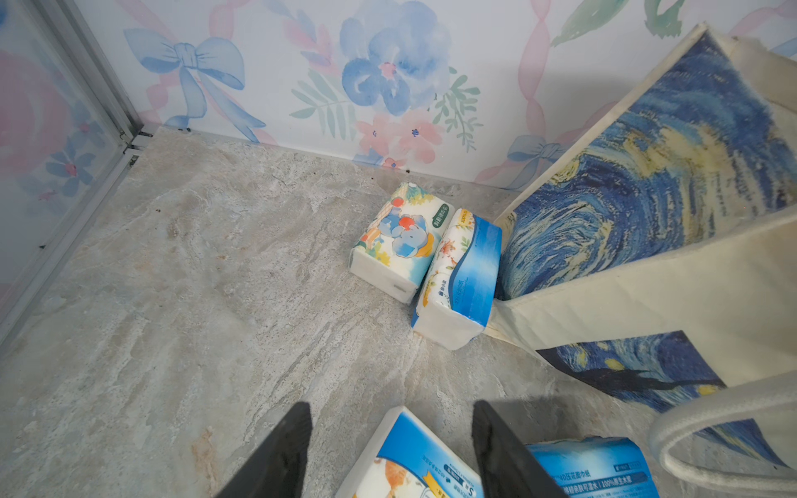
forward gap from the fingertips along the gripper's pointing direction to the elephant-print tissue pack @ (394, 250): 24.0 cm
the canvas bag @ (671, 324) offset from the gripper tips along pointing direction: 9.4 cm
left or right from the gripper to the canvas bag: Right
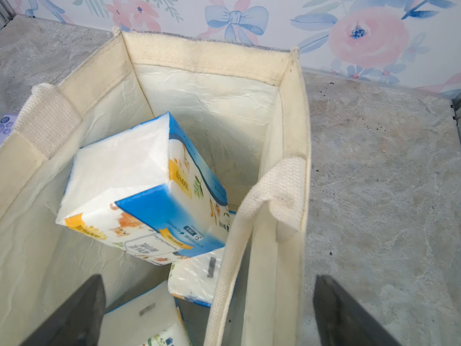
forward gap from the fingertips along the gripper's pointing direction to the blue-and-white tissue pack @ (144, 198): 7.2 cm
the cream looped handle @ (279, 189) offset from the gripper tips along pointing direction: 5.5 cm
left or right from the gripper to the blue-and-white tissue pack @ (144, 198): Left
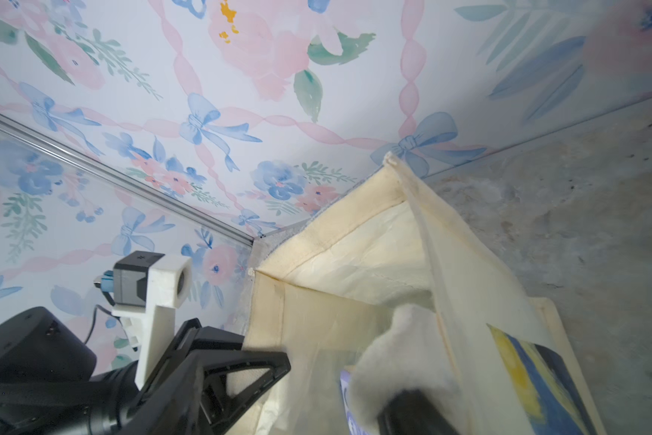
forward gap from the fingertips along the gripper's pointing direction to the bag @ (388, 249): 9.6 cm
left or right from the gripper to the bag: Right
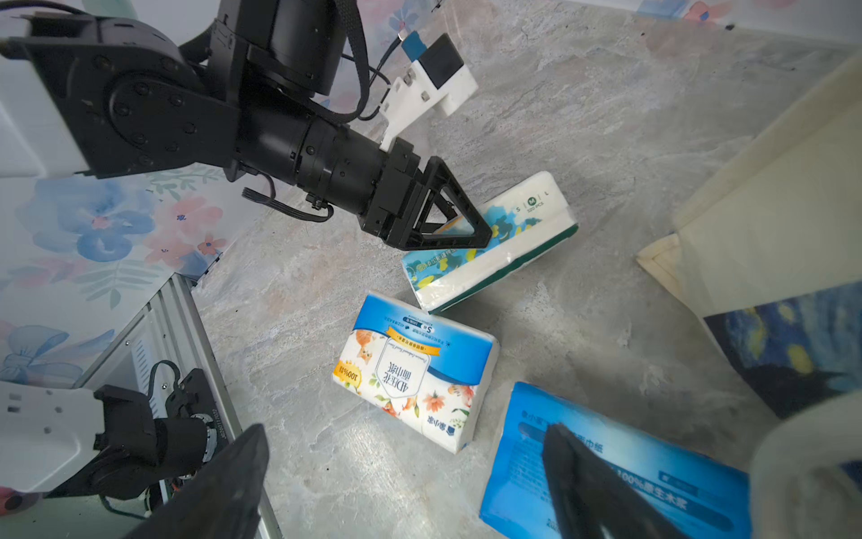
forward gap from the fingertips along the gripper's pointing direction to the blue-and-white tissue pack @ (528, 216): 18.2 cm
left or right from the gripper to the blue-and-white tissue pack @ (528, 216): Right
